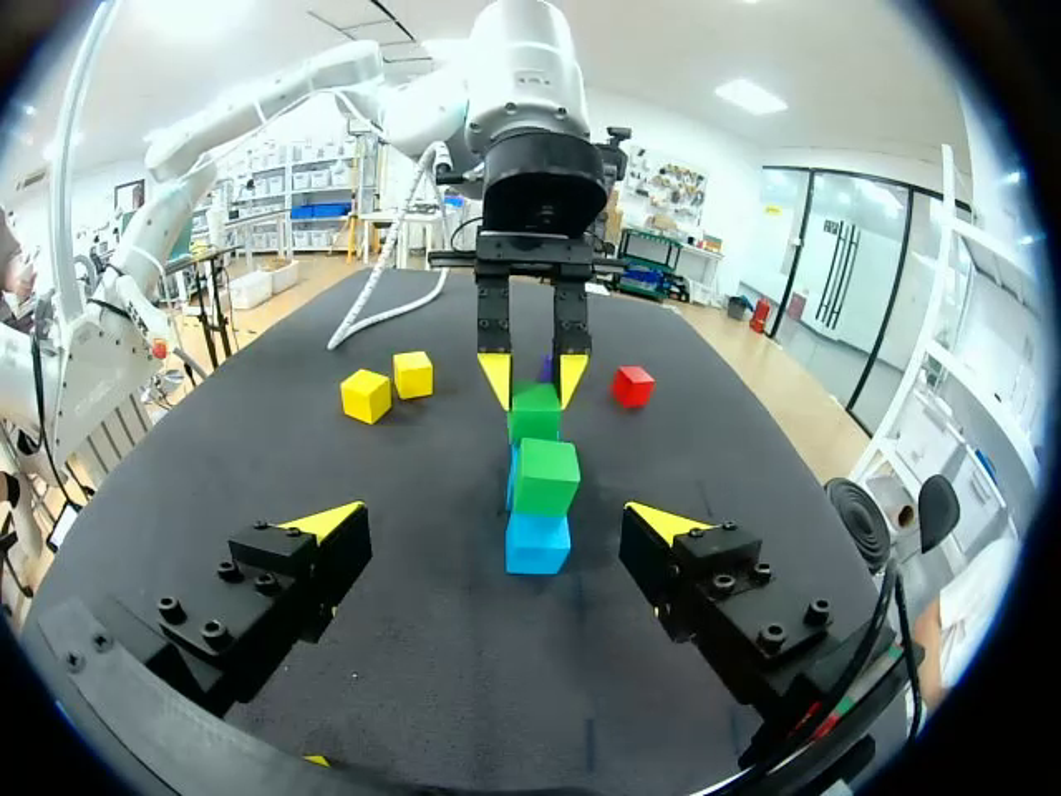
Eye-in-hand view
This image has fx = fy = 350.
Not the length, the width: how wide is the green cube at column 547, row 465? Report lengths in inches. I'd put it at 1.2 in.
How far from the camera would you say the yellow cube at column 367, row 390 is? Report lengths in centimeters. The camera is 25.8 cm from the yellow cube at column 367, row 390.
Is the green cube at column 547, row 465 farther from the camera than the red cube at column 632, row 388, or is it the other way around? The red cube, it's more distant.
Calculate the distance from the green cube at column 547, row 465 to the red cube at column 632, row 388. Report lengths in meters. approx 0.192 m
